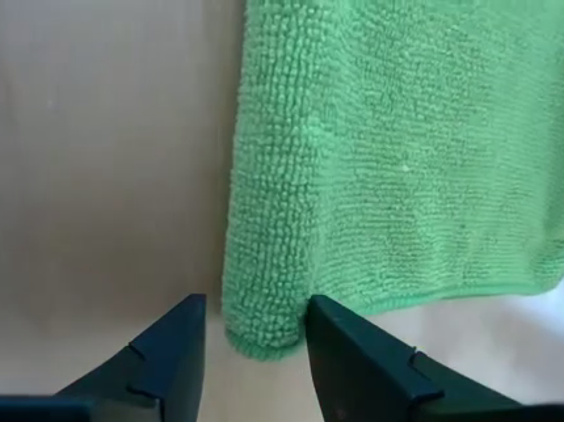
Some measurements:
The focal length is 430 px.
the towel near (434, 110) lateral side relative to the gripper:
Right.
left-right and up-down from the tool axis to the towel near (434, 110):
5.8 cm to the right, 4.8 cm up.
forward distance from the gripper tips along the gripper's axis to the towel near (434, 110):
4.4 cm.
